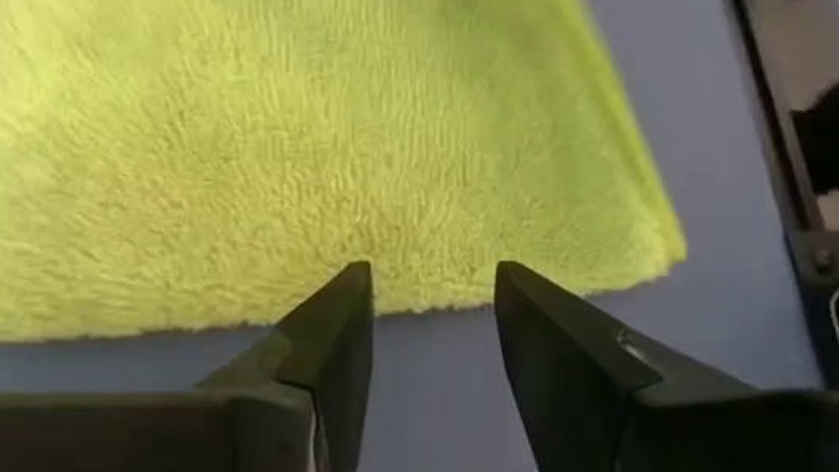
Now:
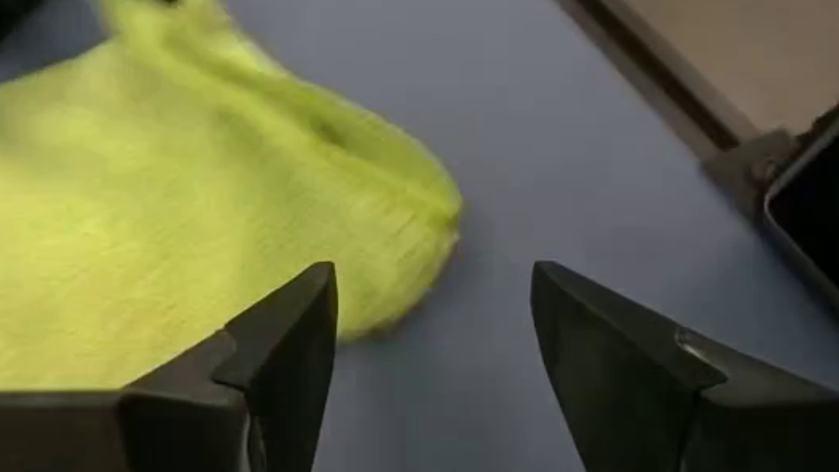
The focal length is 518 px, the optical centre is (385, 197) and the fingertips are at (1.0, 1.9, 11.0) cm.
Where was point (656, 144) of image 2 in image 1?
[762, 206]
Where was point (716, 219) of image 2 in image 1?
[779, 289]
